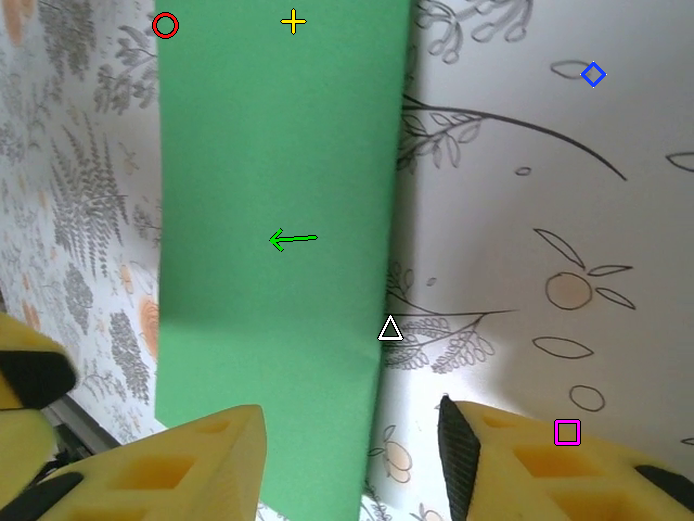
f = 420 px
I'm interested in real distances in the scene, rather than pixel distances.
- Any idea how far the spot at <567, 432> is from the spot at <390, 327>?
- Taking depth into account, the spot at <567, 432> and the spot at <390, 327> are 5 cm apart.
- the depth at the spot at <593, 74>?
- From the viewpoint of this photo, the spot at <593, 74> is 7 cm away.
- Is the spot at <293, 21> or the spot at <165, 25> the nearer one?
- Comparing how far the spot at <293, 21> and the spot at <165, 25> are from the camera, the nearer is the spot at <293, 21>.
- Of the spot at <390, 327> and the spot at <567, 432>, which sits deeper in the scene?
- Between the spot at <390, 327> and the spot at <567, 432>, the more distant from the lens is the spot at <390, 327>.
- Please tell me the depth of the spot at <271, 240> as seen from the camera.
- The distance from the camera to the spot at <271, 240> is 13 cm.
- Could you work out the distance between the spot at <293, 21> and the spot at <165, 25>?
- The spot at <293, 21> and the spot at <165, 25> sit about 7 cm from each other.
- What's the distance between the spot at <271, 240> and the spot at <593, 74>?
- Going straight from the spot at <271, 240> to the spot at <593, 74> covers 9 cm.
